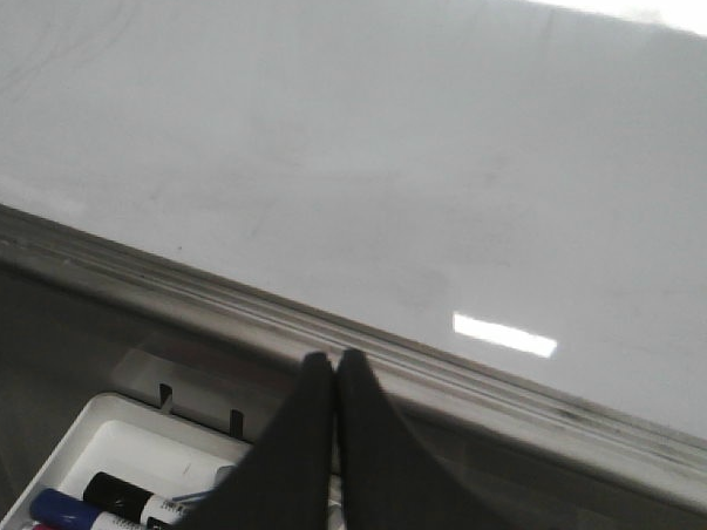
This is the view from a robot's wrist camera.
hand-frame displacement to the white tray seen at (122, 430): 114 mm to the left, 136 mm down, 158 mm forward
